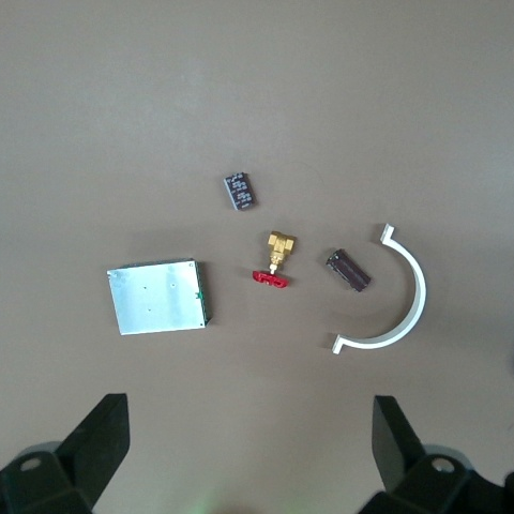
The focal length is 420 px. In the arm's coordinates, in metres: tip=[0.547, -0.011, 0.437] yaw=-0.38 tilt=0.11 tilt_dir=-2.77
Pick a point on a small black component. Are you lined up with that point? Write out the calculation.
Small black component: pixel (341, 262)
Where the gripper would land: (293, 255)
Error right in the picture ≈ 0.067 m
Error up in the picture ≈ -0.009 m
Picture right, in the arm's axes = (cos(yaw), sin(yaw)) = (cos(-0.38), sin(-0.38)) = (0.929, -0.371)
Picture up, in the arm's axes = (-sin(yaw), cos(yaw)) = (0.371, 0.929)
Move = error right · picture right + error up · picture up = 0.067 · (0.929, -0.371) + (-0.009) · (0.371, 0.929) = (0.059, -0.033) m
Goal = tip + move = (0.547, -0.011) + (0.059, -0.033) = (0.606, -0.044) m
Length of the move = √(0.059² + (-0.033)²) = 0.068 m
Lined up (within 0.02 m)? 0.068 ≥ 0.02, so no
